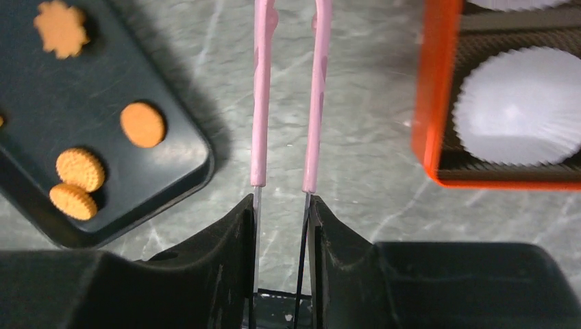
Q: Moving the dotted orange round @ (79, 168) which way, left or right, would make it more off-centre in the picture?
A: Left.
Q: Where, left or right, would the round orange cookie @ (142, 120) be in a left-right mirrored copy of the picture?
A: Right.
